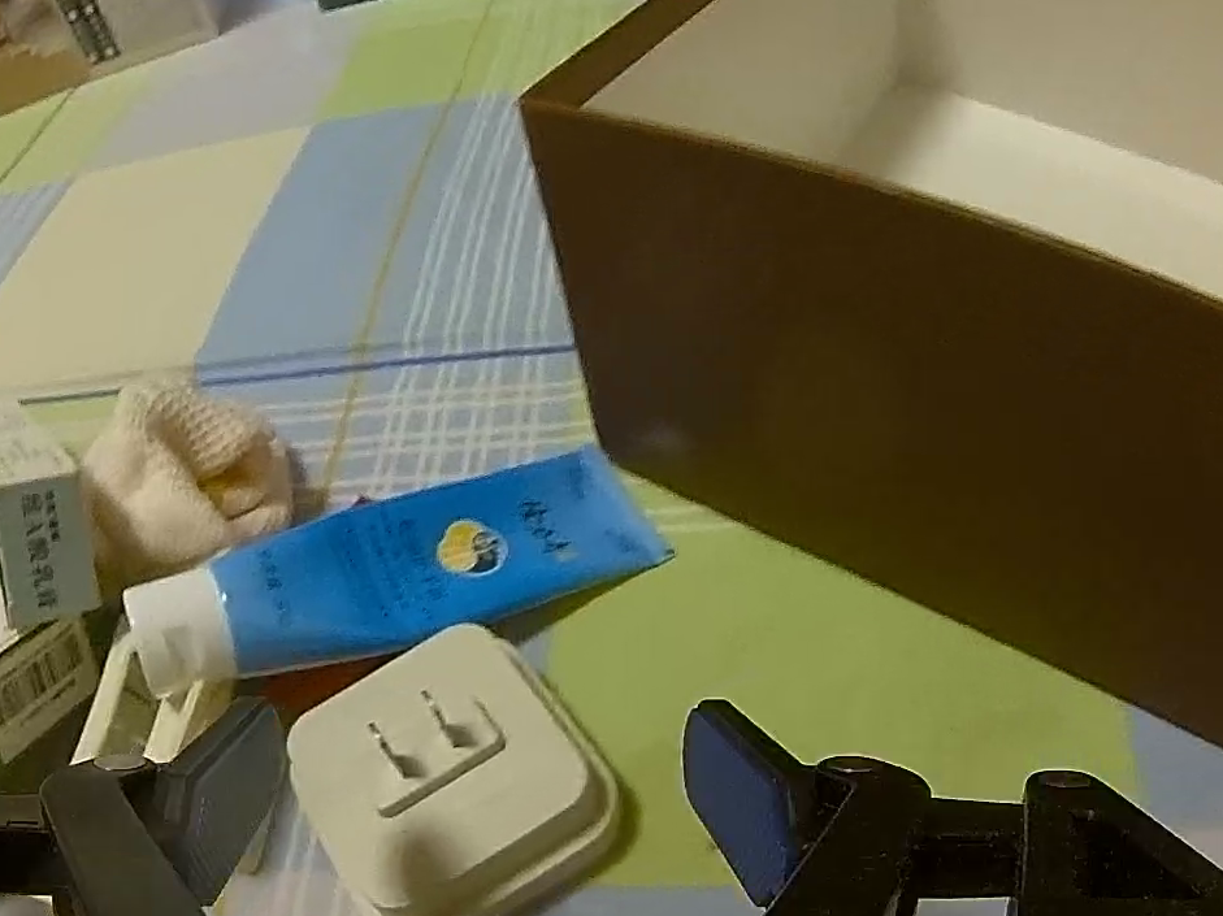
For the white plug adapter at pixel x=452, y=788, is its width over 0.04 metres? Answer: yes
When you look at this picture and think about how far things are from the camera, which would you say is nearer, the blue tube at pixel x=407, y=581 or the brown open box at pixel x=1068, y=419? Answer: brown open box
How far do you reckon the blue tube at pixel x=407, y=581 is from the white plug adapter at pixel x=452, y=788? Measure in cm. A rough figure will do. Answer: 6
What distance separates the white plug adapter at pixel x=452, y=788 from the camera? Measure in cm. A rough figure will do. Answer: 20
